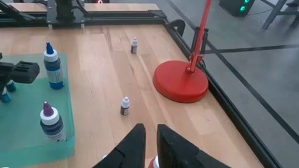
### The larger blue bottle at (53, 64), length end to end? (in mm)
About 115 millimeters.

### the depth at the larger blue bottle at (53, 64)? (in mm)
About 422 millimeters.

